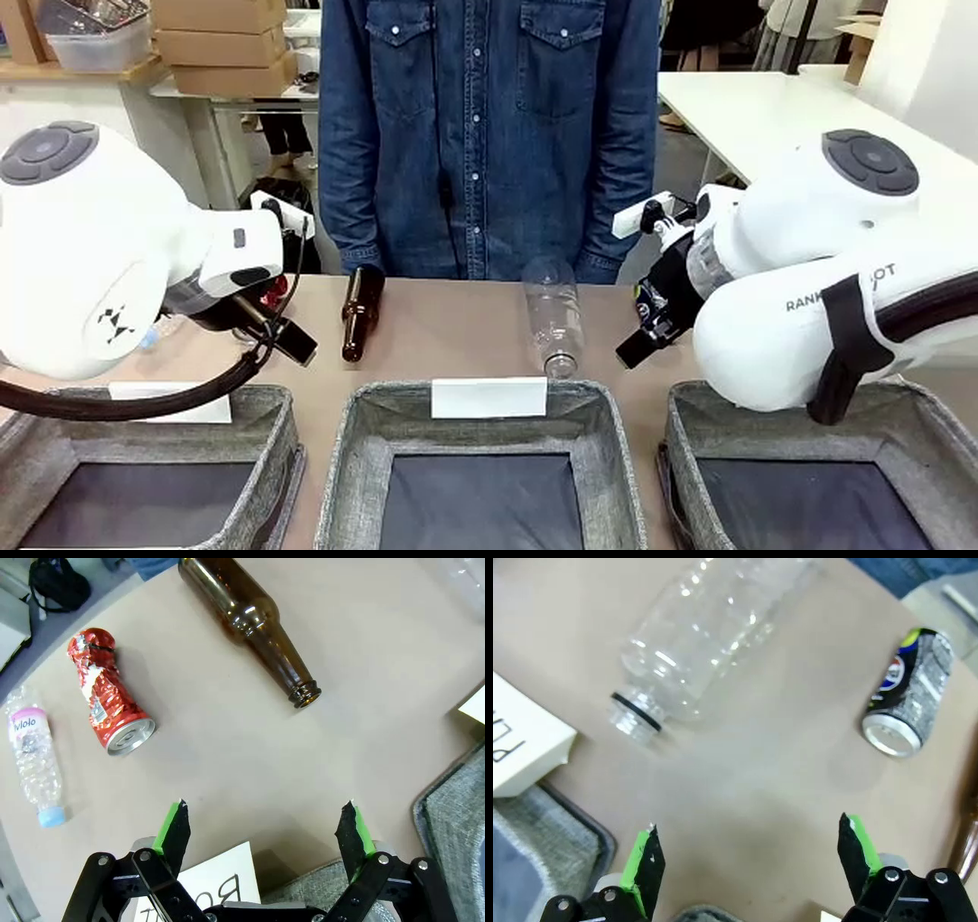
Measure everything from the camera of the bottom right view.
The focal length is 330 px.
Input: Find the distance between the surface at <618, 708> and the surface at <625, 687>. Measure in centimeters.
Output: 1.8
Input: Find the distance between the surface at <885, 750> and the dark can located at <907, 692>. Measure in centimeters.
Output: 5.3
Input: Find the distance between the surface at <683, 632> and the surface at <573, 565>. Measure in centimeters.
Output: 13.8
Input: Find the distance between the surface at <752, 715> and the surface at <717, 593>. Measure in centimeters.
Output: 11.4
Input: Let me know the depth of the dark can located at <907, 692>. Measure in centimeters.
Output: 23.4
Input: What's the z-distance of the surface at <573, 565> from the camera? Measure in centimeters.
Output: 26.2
